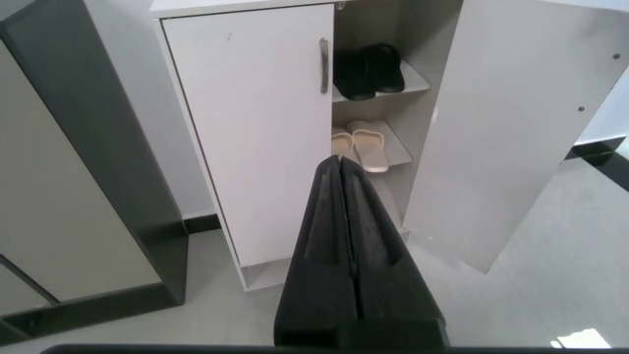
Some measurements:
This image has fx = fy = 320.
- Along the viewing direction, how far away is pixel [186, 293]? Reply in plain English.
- Pixel [186, 293] is at a depth of 40.5 inches.
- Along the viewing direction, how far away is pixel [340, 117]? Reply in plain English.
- Pixel [340, 117] is at a depth of 39.4 inches.
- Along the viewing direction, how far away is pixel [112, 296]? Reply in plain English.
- Pixel [112, 296] is at a depth of 34.7 inches.
